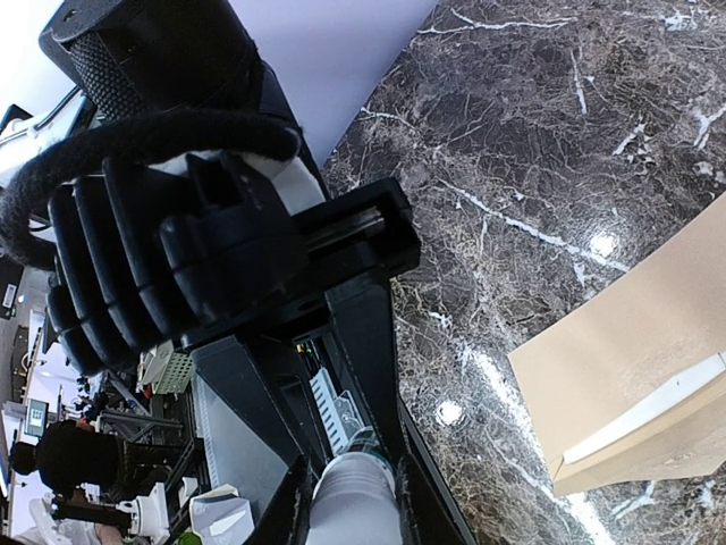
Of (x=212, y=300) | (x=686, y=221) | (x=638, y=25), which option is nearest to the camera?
(x=212, y=300)

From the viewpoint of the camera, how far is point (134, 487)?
2.011 m

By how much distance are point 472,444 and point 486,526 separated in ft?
0.237

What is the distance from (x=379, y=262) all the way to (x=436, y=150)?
35.5 cm

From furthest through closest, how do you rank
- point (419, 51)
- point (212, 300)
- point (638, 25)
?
point (419, 51)
point (638, 25)
point (212, 300)

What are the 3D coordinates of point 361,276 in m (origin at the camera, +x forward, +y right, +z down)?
(0.115, 0.003, 0.001)

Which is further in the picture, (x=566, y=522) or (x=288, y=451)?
(x=566, y=522)

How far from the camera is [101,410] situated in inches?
105.42

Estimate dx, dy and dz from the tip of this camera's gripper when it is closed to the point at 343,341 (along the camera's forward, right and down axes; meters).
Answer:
(0.022, -0.003, -0.032)

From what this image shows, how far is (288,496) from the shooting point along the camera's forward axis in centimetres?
7.2

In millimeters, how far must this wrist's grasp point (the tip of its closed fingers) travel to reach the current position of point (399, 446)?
29

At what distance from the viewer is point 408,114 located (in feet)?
1.615

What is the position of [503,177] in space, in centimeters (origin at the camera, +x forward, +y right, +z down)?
(34.7, 14.4, -9.1)

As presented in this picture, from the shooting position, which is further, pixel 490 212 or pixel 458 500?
pixel 490 212

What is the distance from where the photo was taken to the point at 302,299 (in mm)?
118

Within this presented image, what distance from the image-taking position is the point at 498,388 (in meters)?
0.293

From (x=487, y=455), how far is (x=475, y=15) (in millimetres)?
529

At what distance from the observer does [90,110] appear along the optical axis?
18.6cm

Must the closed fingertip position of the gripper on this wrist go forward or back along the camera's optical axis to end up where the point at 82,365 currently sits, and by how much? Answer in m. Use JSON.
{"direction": "back", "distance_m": 0.052}

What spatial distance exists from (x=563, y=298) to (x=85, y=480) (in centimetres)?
267.5

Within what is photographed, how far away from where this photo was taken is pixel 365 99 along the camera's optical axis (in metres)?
0.617

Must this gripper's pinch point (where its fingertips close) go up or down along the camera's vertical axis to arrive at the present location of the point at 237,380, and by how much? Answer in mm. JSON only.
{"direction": "up", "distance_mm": 18}

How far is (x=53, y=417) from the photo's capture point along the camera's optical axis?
8.065 feet

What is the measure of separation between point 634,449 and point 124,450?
2.747m

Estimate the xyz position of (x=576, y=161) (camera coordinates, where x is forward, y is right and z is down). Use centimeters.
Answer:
(28.7, 19.2, -9.5)

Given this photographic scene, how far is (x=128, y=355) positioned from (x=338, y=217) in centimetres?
8.9

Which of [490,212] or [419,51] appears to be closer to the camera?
[490,212]
